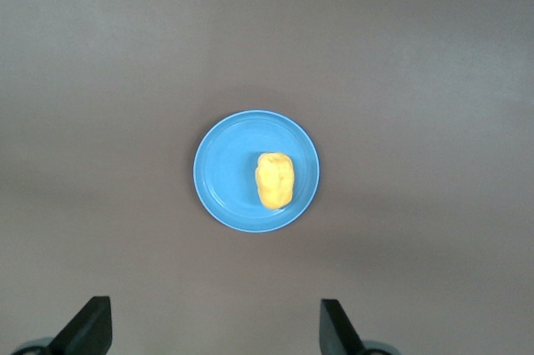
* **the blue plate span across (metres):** 0.20
